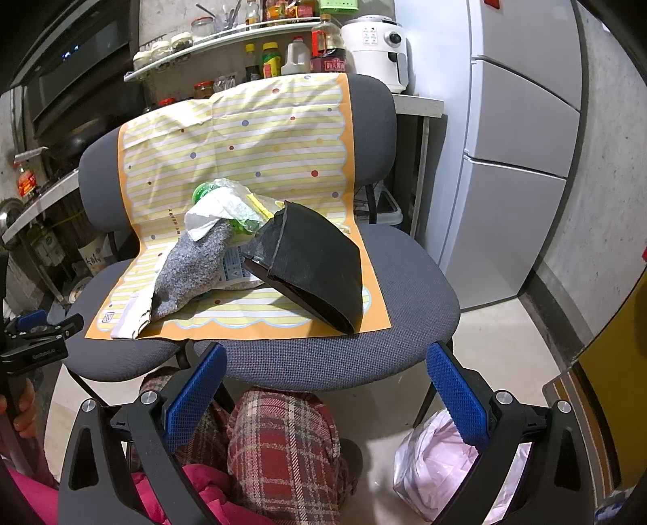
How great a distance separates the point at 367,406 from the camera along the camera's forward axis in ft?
2.200

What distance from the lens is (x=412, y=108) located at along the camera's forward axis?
1.655 ft

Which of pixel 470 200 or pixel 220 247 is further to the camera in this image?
pixel 470 200

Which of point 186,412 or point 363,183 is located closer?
point 186,412

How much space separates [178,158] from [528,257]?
1179mm

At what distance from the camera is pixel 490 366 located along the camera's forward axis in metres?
0.708

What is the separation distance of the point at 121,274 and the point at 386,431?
83.6cm

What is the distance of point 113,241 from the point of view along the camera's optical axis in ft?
1.713

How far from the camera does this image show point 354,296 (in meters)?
0.344

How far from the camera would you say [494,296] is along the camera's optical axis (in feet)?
2.863

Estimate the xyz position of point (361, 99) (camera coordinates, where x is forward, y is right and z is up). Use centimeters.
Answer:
(43.5, 7.6, 37.9)

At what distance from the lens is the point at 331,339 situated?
1.066 feet

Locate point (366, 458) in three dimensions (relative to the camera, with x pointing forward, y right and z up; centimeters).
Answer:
(54.9, 11.1, -50.5)

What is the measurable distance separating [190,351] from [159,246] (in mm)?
387

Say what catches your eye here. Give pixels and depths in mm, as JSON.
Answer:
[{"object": "crumpled wrapper", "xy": [218, 210], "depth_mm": 321}, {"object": "sock", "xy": [190, 267], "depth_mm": 316}, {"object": "pink plastic bag", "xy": [437, 469], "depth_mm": 320}]

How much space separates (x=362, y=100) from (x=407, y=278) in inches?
15.28

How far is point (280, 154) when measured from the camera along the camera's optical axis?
1.560 ft
